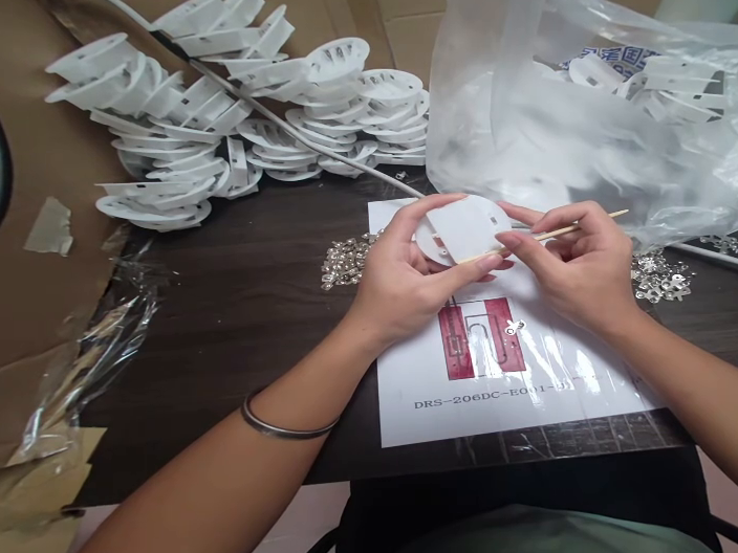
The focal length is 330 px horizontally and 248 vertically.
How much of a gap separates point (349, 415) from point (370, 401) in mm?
19

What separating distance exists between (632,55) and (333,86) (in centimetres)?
30.6

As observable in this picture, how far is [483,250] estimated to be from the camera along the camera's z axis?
21.9 centimetres

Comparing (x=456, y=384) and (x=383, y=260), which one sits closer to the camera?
(x=383, y=260)

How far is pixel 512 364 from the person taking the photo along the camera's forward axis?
0.235 metres

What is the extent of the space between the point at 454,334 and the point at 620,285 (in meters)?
0.135

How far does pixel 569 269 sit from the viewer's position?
186 millimetres

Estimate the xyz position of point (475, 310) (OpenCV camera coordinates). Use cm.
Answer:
(8.9, 3.8, 26.8)

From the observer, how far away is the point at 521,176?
0.997 feet

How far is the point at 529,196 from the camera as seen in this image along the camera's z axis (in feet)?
0.993

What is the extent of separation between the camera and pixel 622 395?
0.654ft

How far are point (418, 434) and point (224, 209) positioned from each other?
0.359m

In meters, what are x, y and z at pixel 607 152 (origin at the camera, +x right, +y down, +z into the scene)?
(0.235, -0.168, 0.281)

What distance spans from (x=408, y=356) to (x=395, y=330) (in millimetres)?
61

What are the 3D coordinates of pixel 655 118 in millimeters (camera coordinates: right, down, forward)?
(277, -211, 262)

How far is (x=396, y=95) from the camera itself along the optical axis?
0.326 m

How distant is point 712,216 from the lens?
7.42 inches

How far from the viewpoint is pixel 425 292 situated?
0.204 m

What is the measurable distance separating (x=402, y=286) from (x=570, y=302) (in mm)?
111
